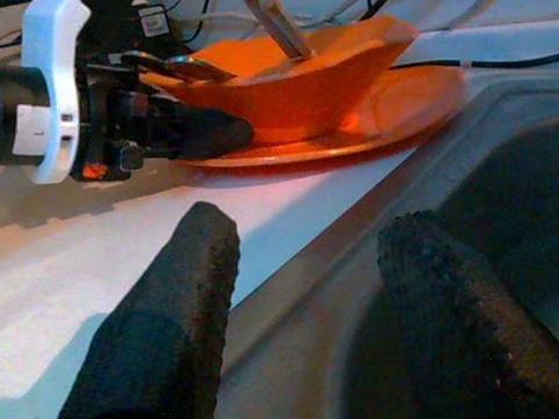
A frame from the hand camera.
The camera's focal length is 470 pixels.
How long would a straight line from the spot at <90, 83> to the spot at <308, 230> be, in centimeters? Answer: around 13.5 cm
distance from camera to the spot at <308, 230>, in centimeters? Answer: around 20.5 cm
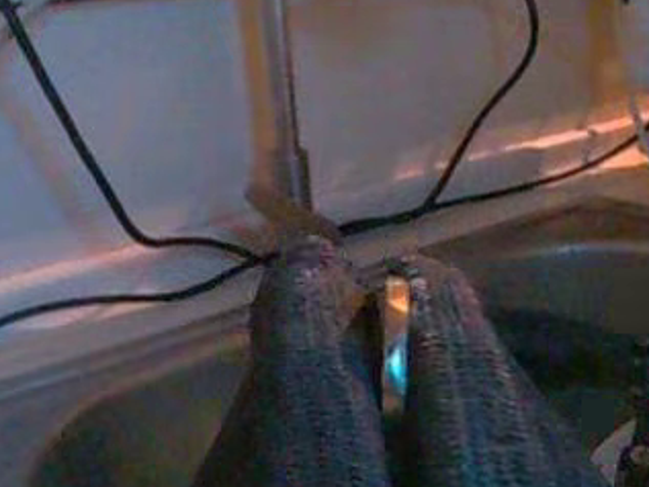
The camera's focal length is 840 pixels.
How long would a straight line from the spot at <269, 54> to the spot at <183, 352> be, in centimeters? Answer: around 18.9 cm
distance from camera to the spot at <445, 23>, in centimeters? Answer: around 63.9 cm
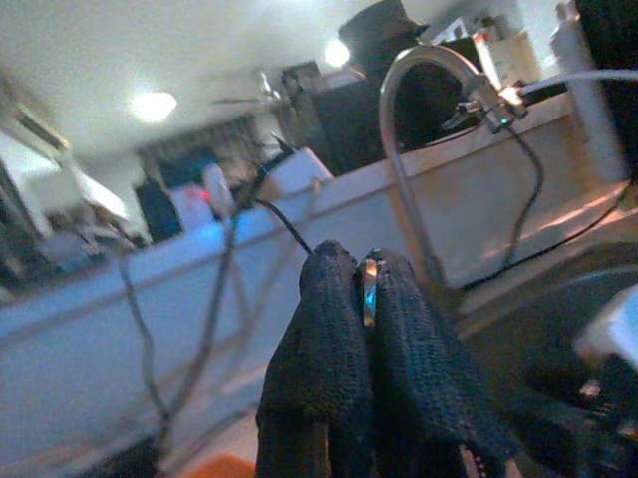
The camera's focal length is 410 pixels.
How long would a straight line from the spot at <555, 37> to the spot at <158, 377> be, in centimeters? Answer: around 68.0 cm
distance from camera to the spot at <413, 215>, in centimeters? Answer: around 52.4 cm
